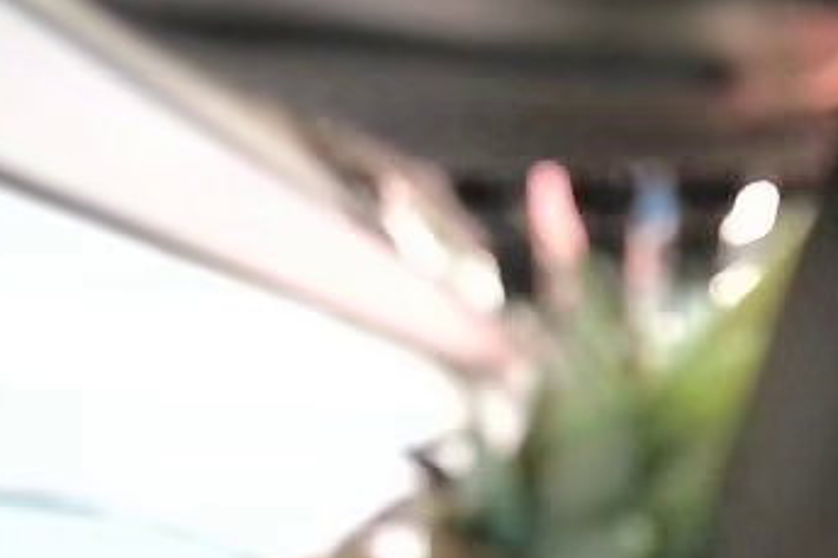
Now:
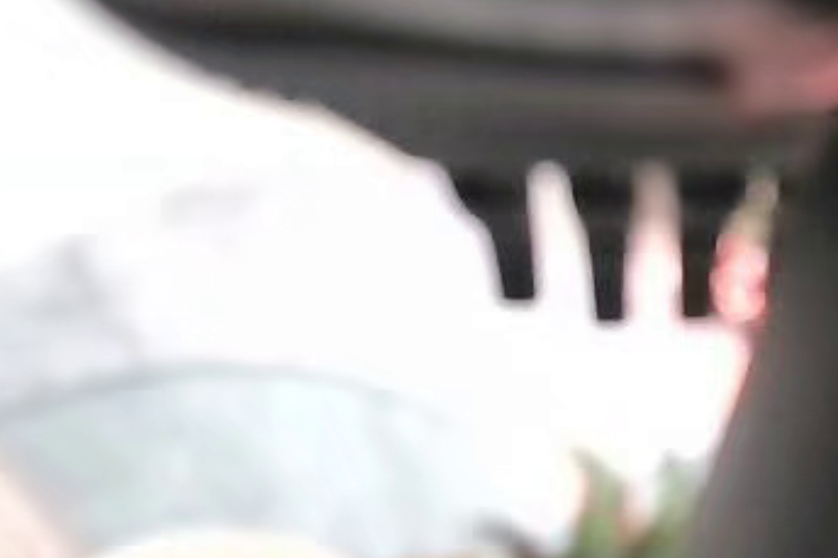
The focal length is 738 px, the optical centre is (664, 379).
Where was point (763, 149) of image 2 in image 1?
on the gripper
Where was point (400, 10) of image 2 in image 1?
on the gripper
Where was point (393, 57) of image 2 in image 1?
on the gripper
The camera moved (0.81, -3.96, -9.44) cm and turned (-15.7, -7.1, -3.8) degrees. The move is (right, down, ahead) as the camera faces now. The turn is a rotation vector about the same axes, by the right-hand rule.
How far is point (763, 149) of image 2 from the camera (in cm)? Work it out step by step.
Match in image 1: it moves with the camera, so can't triangulate
Estimated depth ≈ 6.7 cm
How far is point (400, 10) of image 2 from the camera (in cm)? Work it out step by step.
Match in image 1: it moves with the camera, so can't triangulate
Estimated depth ≈ 4.8 cm
